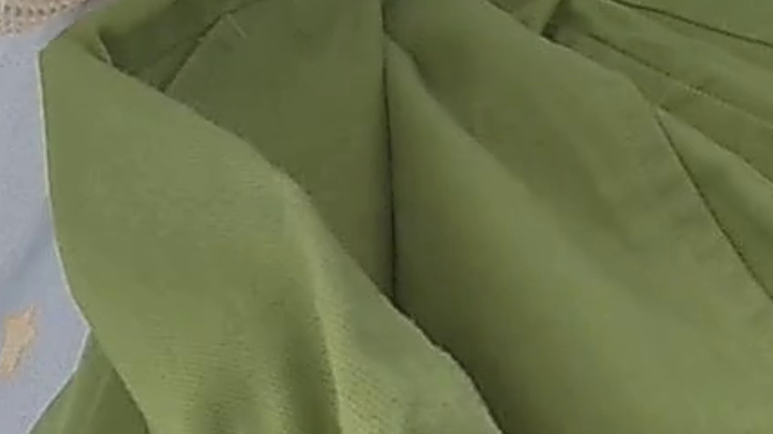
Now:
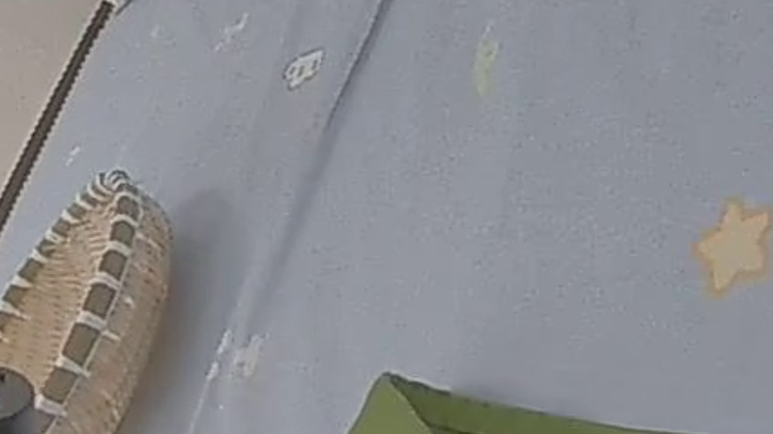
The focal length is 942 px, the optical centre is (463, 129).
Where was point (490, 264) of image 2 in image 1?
out of view
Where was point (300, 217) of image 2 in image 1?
out of view
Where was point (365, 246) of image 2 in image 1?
out of view
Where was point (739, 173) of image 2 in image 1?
out of view
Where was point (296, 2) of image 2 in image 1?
out of view
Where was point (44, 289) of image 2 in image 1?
out of view
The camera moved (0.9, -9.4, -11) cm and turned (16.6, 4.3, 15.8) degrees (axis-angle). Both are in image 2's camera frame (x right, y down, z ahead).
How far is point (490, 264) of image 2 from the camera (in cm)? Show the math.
In image 1: out of view, so can't triangulate
Estimated depth ≈ 43.0 cm
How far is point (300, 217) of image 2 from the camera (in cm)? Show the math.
In image 1: out of view, so can't triangulate
Estimated depth ≈ 59.0 cm
